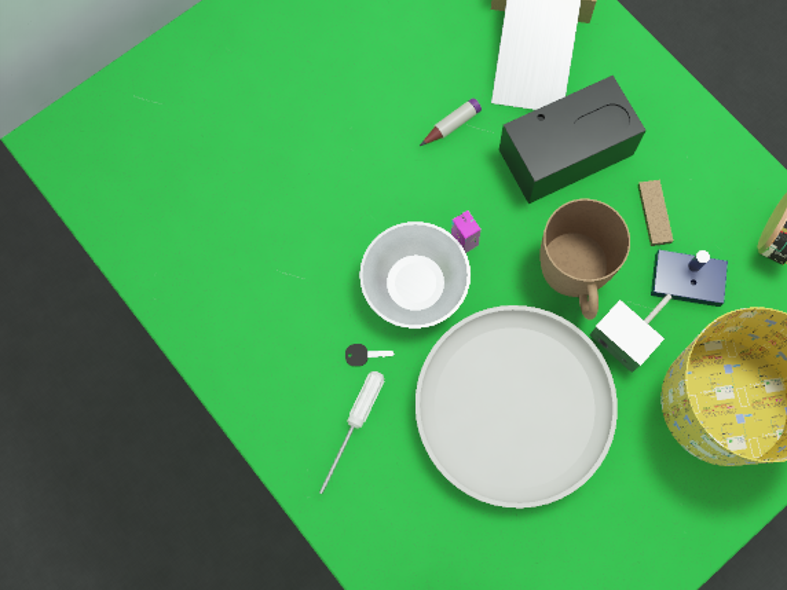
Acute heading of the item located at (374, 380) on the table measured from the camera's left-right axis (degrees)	65
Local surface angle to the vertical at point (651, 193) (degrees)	90
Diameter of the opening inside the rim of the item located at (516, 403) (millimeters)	206
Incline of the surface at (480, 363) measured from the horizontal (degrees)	0
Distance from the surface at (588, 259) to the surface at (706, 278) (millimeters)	133
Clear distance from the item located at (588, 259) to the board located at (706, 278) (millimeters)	50
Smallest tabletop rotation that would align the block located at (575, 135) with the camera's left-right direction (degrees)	25
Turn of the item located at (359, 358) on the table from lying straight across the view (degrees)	2
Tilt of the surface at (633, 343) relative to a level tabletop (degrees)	0
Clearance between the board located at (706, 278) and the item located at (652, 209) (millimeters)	9
